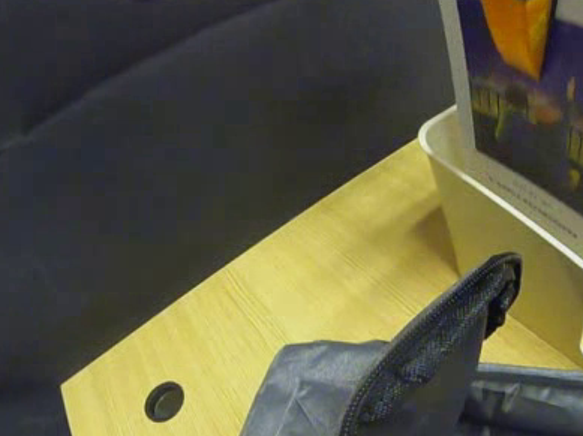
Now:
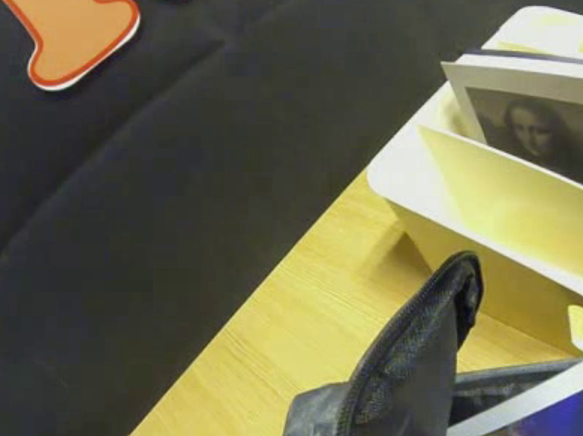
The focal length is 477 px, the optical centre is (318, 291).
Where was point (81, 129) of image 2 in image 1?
[147, 31]
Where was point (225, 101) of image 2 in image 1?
[295, 40]
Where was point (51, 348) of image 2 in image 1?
[47, 245]
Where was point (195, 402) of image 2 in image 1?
[178, 334]
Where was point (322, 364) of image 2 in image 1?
[318, 320]
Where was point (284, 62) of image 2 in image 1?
[362, 18]
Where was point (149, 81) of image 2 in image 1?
[228, 2]
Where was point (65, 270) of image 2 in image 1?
[86, 167]
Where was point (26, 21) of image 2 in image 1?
out of view
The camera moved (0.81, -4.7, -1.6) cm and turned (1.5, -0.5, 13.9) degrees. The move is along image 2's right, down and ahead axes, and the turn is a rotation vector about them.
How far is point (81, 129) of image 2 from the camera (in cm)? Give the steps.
Match in image 1: (147, 31)
Lens distortion: too large to triangulate
Depth by eye ~ 39.2 cm
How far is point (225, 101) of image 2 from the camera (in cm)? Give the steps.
Match in image 1: (295, 40)
Lens distortion: too large to triangulate
Depth by eye ~ 47.6 cm
